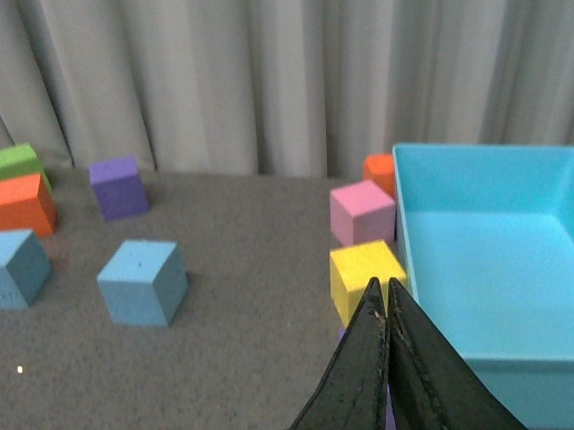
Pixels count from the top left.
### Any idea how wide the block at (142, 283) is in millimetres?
That'd be about 90 mm.

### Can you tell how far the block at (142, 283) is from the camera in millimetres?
It's 413 mm away.

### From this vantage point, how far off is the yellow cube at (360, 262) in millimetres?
The camera is 434 mm from the yellow cube at (360, 262).

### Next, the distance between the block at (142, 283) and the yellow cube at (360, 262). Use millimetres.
It comes to 207 mm.

